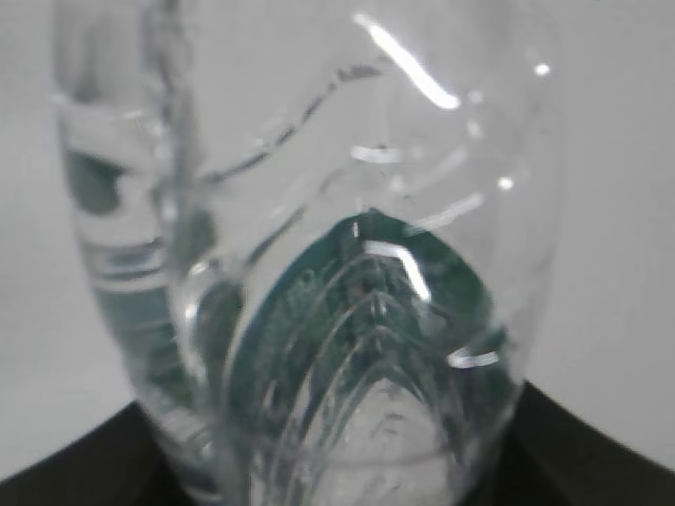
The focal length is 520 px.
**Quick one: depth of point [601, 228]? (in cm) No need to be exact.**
29cm

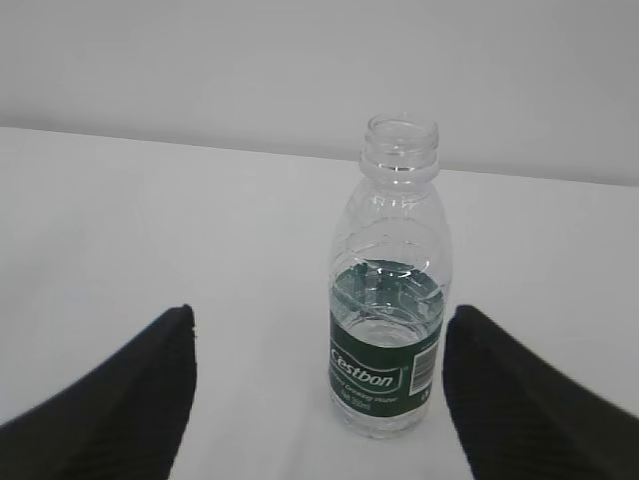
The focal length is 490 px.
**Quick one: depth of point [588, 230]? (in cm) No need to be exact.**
42cm

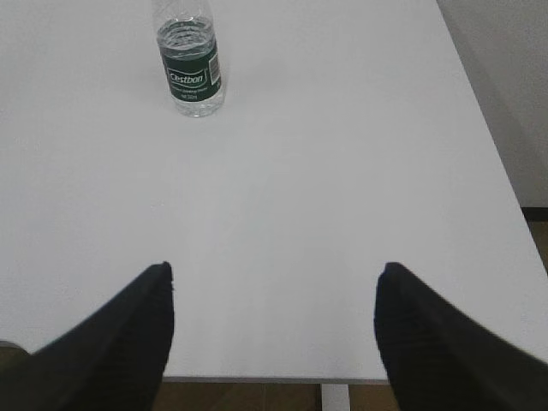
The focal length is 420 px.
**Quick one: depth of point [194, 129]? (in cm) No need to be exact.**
46cm

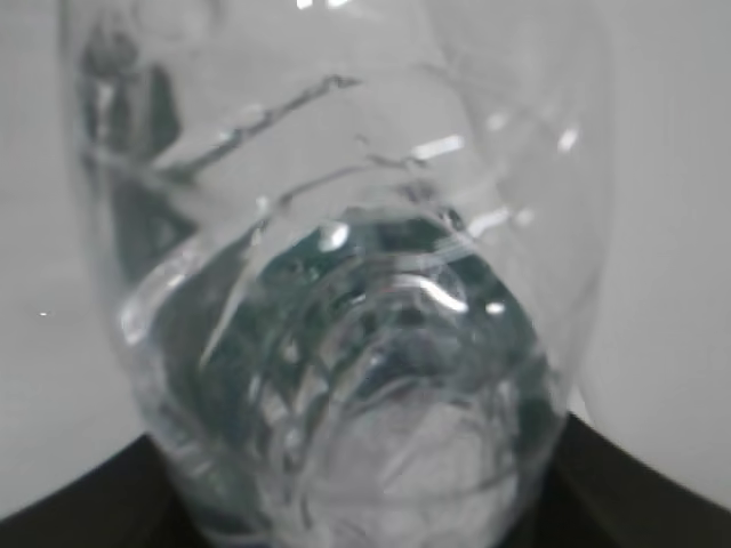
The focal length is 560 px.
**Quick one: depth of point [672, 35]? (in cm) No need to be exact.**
44cm

